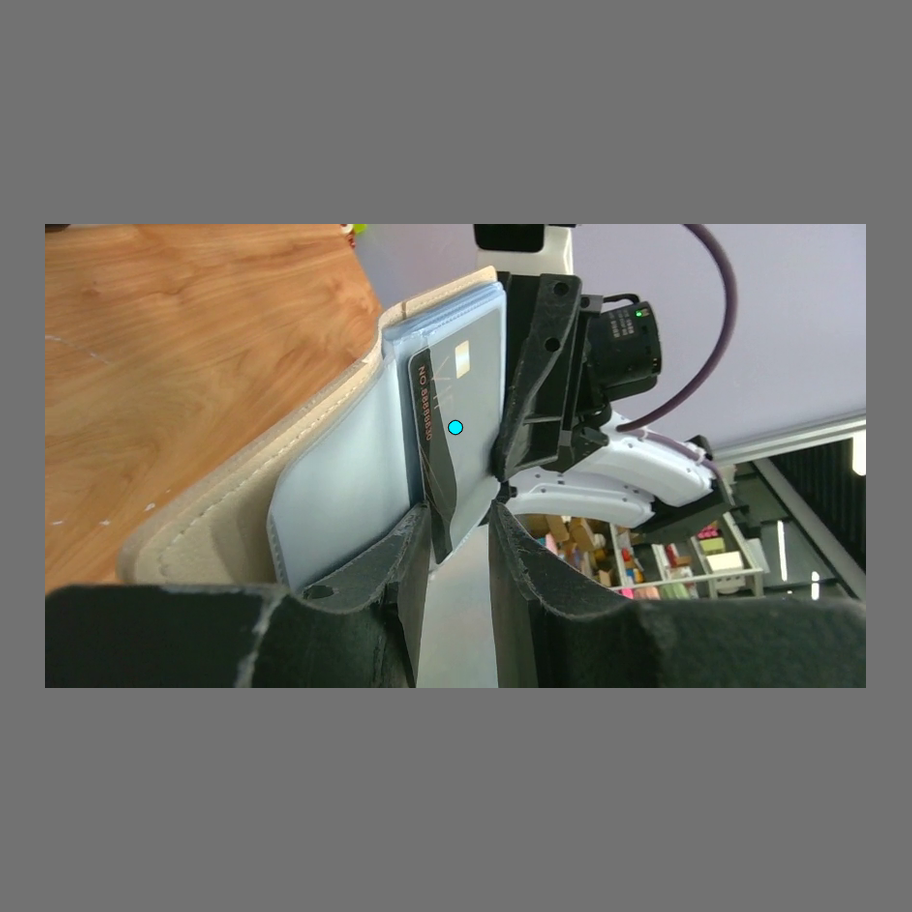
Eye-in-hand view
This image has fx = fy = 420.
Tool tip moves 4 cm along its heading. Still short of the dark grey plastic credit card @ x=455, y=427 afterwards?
no

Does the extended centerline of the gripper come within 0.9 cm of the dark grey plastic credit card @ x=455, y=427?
no

